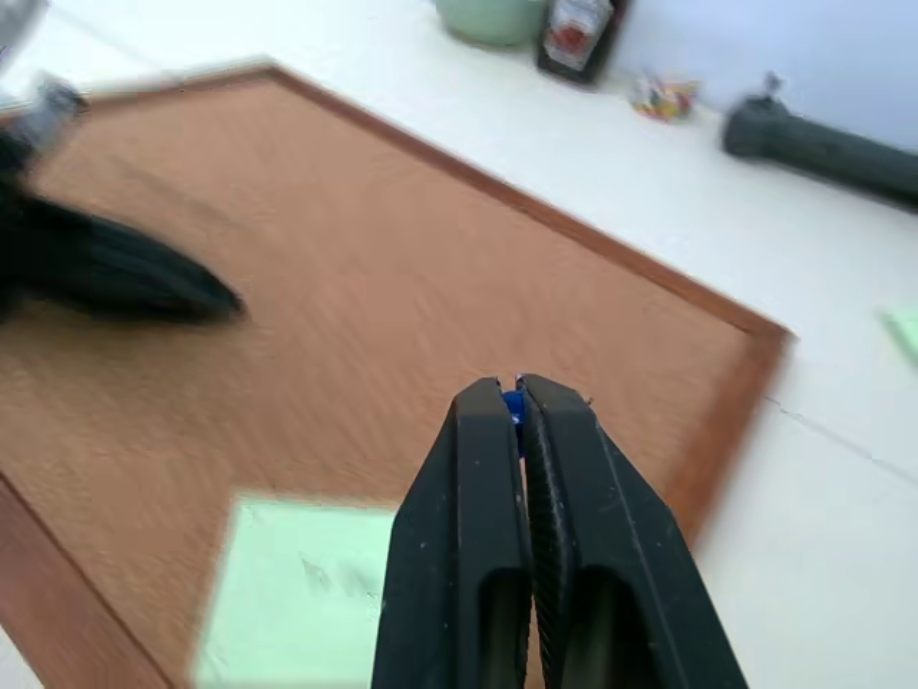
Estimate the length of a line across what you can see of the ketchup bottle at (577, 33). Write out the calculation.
Physical span ≈ 6.4 cm
Opposite edges: (545, 23), (611, 44)
Span in pixels = √((611 − 545)² + (44 − 23)²) = 69 px
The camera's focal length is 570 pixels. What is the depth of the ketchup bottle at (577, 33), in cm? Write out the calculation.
Depth = focal length × physical span / span in pixels = 570 × 6.4 / 69 = 52.9 cm
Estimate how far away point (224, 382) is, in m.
0.198
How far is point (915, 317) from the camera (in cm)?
33.4
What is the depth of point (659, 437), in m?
0.214
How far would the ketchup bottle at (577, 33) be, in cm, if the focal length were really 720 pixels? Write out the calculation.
Depth = focal length × physical span / span in pixels = 720 × 6.4 / 69 = 66.8 cm
